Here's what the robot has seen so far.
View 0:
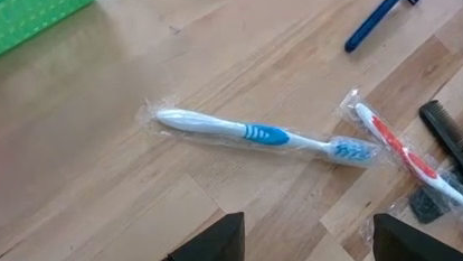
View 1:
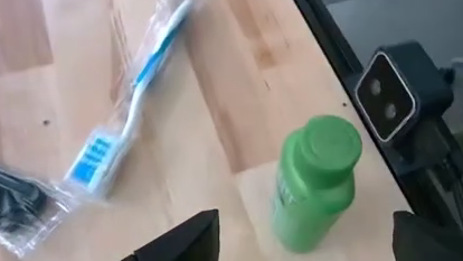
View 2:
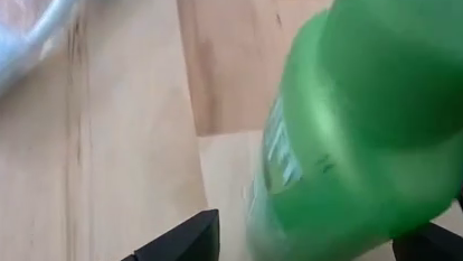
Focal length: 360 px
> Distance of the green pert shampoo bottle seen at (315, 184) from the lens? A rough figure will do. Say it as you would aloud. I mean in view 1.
thirteen centimetres
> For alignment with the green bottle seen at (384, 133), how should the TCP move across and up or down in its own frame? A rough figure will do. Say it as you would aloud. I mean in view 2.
right one centimetre, up four centimetres
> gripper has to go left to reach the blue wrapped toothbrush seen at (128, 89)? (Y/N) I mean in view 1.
Y
